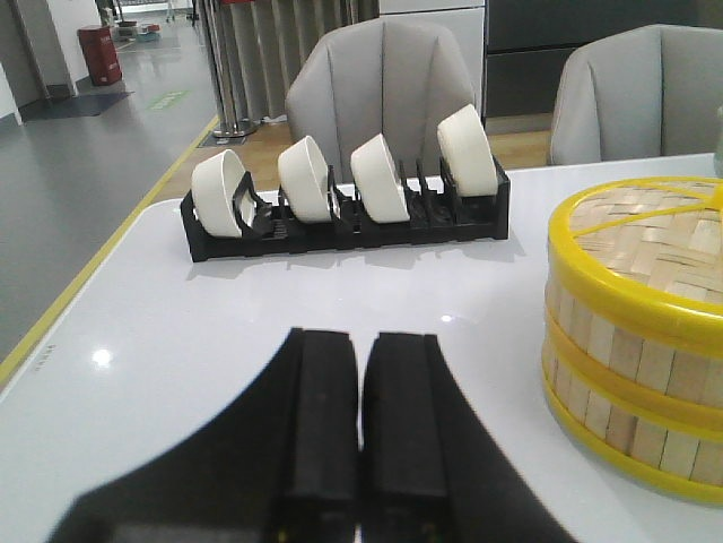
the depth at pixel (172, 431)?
about 45.5 cm

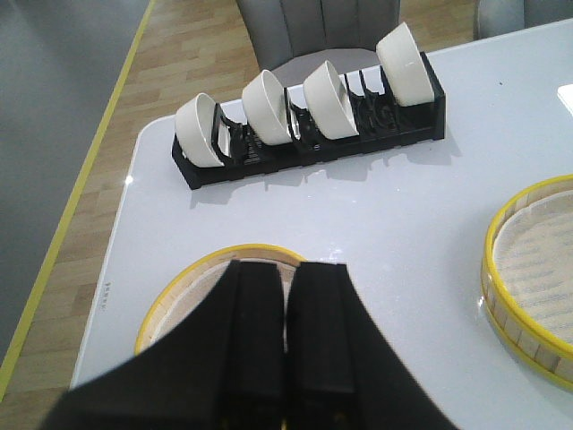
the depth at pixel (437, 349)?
about 45.4 cm

